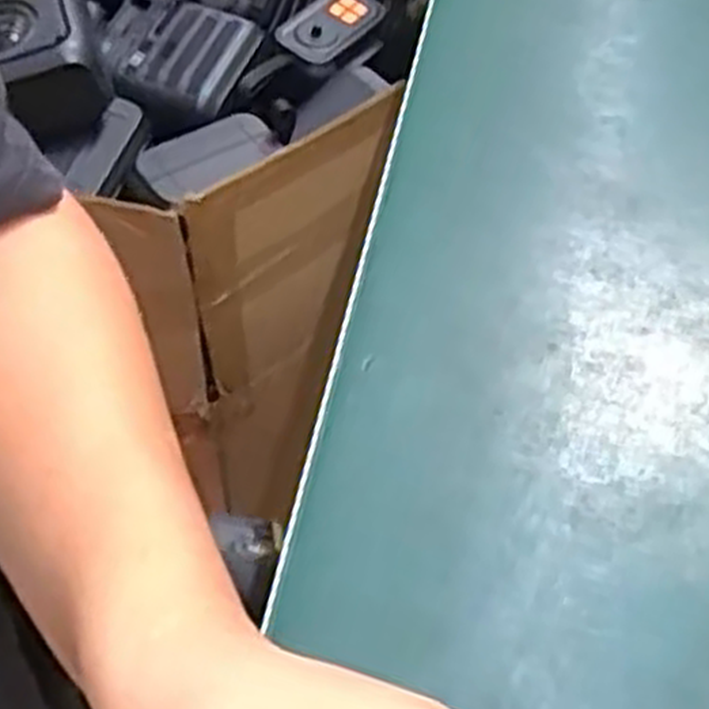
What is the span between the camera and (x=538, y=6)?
1.588 feet

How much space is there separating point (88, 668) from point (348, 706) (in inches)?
2.78

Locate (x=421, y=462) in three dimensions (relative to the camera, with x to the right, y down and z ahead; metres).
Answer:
(0.025, 0.038, 0.364)

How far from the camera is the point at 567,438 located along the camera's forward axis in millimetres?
365

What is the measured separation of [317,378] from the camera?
0.770 metres

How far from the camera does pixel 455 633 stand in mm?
334

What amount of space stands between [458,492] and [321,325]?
385 millimetres

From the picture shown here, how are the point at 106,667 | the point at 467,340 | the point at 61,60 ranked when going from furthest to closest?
1. the point at 61,60
2. the point at 467,340
3. the point at 106,667

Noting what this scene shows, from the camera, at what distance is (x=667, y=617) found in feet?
1.100

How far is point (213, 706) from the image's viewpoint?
0.865 ft

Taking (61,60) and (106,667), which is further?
(61,60)

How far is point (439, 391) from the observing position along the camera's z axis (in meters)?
0.376

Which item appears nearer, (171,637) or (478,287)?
(171,637)

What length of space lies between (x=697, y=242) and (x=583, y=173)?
59 millimetres

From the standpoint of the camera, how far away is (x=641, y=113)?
439mm

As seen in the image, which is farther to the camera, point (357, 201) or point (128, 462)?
point (357, 201)

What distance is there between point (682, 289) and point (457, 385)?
10.1 cm

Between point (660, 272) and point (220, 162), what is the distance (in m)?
0.277

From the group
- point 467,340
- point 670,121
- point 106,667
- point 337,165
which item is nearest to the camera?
point 106,667

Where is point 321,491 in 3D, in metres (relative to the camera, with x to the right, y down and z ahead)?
(-0.011, 0.047, 0.360)

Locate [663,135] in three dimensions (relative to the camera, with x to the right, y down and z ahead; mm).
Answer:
(140, -99, 432)

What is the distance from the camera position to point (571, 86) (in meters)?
0.457

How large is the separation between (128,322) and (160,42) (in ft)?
1.094
